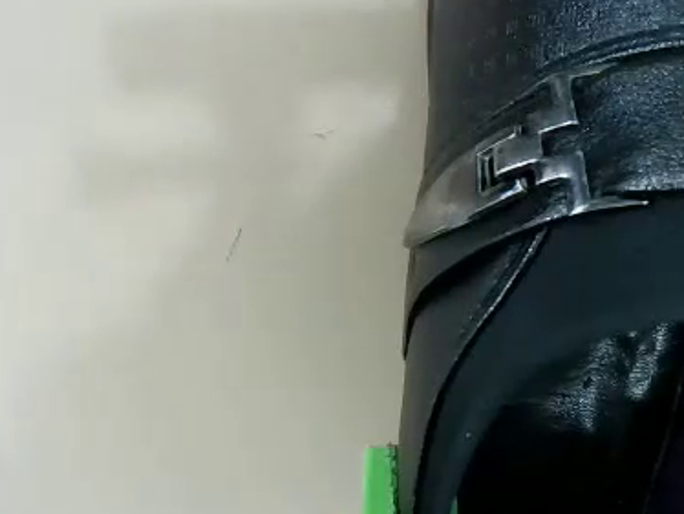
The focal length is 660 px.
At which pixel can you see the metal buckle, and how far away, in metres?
[536, 165], 0.086 metres

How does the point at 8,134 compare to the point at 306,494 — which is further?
the point at 306,494

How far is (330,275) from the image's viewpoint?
0.567ft

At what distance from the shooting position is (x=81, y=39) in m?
0.153

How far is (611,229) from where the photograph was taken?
7.8 centimetres

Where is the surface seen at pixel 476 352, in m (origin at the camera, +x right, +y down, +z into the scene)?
(0.018, 0.013, 0.086)

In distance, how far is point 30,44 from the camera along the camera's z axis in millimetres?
153

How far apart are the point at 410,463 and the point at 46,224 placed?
0.120m

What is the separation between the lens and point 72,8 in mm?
151

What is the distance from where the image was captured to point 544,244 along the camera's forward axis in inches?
3.23

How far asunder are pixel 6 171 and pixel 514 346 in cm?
14.3

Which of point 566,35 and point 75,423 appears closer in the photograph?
point 566,35

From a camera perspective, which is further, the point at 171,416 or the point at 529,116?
the point at 171,416

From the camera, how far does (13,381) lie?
18.0cm

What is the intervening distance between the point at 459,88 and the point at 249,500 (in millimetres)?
143

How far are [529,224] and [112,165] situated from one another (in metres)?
0.117

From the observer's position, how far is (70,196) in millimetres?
165

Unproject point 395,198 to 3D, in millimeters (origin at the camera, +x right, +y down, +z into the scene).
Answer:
(14, -15, 167)
